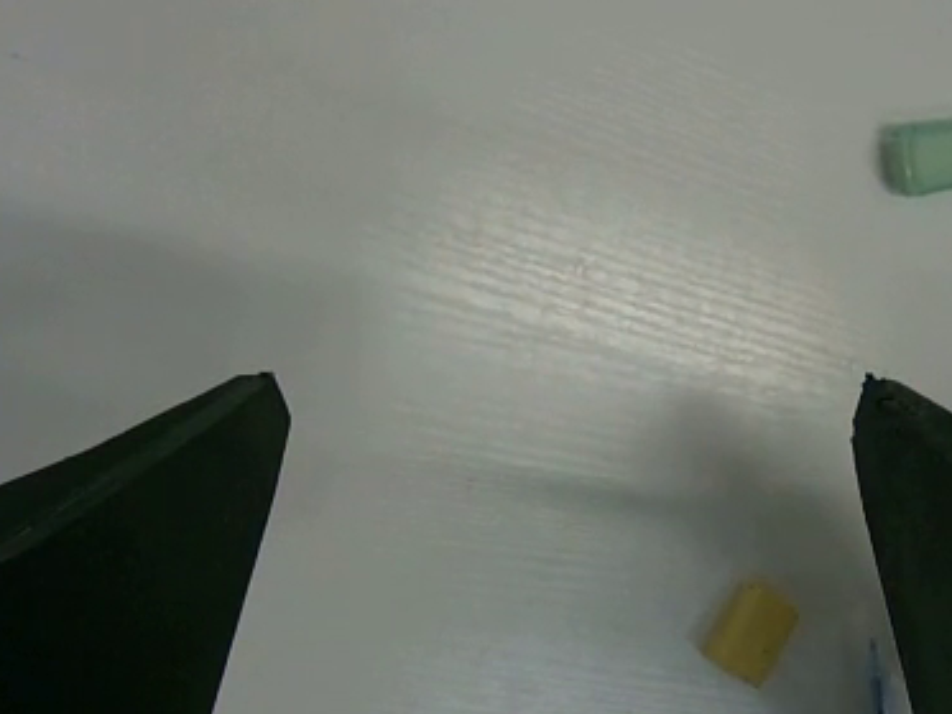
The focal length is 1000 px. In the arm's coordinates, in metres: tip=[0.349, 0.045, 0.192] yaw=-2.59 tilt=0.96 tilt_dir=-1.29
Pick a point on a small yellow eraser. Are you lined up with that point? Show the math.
Small yellow eraser: pixel (756, 623)
Spot straight below the gripper: (378, 353)
Offset right in the picture ~ 0.135 m
Offset up in the picture ~ -0.101 m
Picture right, in the arm's axes = (cos(yaw), sin(yaw)) = (cos(-2.59), sin(-2.59)) = (-0.852, -0.524)
Picture up, in the arm's axes = (-sin(yaw), cos(yaw)) = (0.524, -0.852)
Move = offset right * picture right + offset up * picture up = 0.135 * (-0.852, -0.524) + (-0.101) * (0.524, -0.852) = (-0.168, 0.015) m
New position = tip + move = (0.349, 0.045) + (-0.168, 0.015) = (0.181, 0.060) m
Length of the move = sqrt((-0.168)**2 + 0.015**2) = 0.169 m
Lined up (within 0.02 m)? 0.169 >= 0.02, so no
